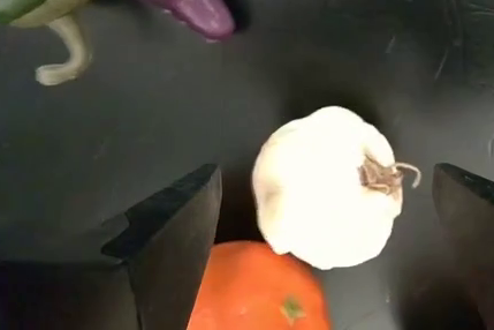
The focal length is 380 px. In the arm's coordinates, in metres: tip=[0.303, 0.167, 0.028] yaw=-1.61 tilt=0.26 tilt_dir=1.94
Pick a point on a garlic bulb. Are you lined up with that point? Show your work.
Garlic bulb: at (327, 175)
Spot straight below the gripper: (337, 185)
Error right in the image ≈ -0.002 m
Error up in the image ≈ 0.004 m
Image right, in the arm's axes = (cos(yaw), sin(yaw)) = (cos(-1.61), sin(-1.61)) = (-0.039, -0.999)
Image up, in the arm's axes = (-sin(yaw), cos(yaw)) = (0.999, -0.039)
Move = error right · image right + error up · image up = -0.002 · (-0.039, -0.999) + 0.004 · (0.999, -0.039) = (0.004, 0.002) m
Goal = tip + move = (0.303, 0.167) + (0.004, 0.002) = (0.307, 0.169) m
Length of the move = √(0.004² + 0.002²) = 0.004 m
Lined up (within 0.02 m)? 0.004 < 0.02, so yes
